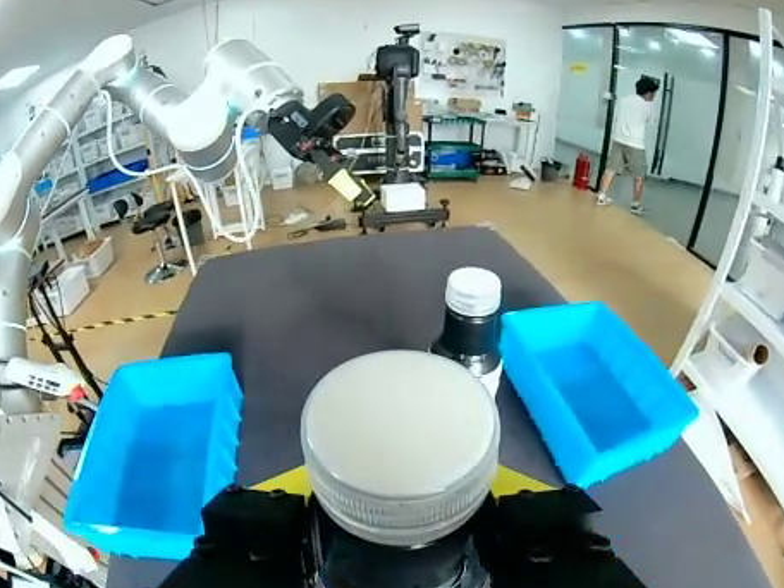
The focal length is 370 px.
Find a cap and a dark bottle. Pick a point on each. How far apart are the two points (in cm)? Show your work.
Cap: at (475, 289), depth ≈ 25.2 cm
Dark bottle: at (466, 341), depth ≈ 27.2 cm
Difference in the image plane ≈ 3.7 cm
Depth difference = 27.2 - 25.2 = 2.0 cm
Distance = √(difference in the image plane² + depth difference²) = √(3.7² + 2.0²) = 4.2 cm
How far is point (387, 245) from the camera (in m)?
0.757
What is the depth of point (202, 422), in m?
0.372
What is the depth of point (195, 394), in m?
0.386
